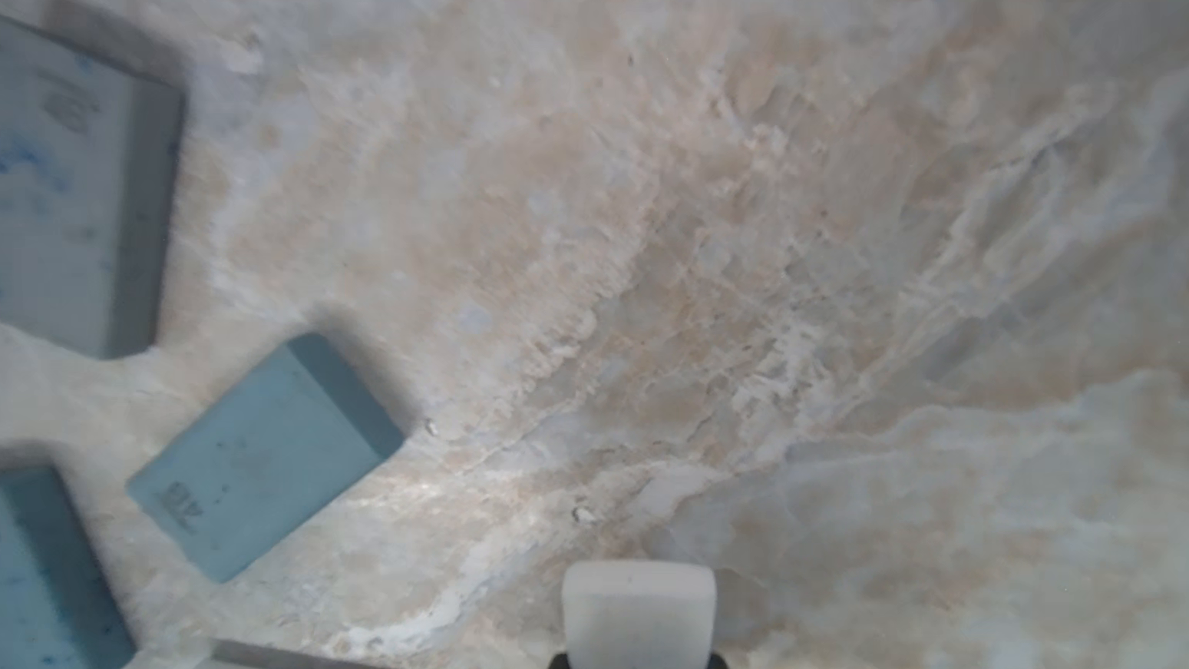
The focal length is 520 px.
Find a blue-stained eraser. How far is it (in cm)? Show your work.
Location: (74, 125)
Opposite edges: (42, 337), (79, 51)
Apparent size = √((79 - 42)² + (337 - 51)²) = 288 px
Physical size ≈ 4.4 cm
Depth = focal length × physical size / apparent size = 520 × 4.4 / 288 = 7.9 cm
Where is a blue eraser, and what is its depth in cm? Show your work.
Location: (289, 438)
Opposite edges: (175, 540), (359, 379)
Apparent size = √((359 - 175)² + (540 - 379)²) = 244 px
Physical size ≈ 4.5 cm
Depth = focal length × physical size / apparent size = 520 × 4.5 / 244 = 9.6 cm
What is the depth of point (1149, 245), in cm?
8.5
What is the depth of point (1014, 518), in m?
0.098
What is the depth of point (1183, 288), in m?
0.087
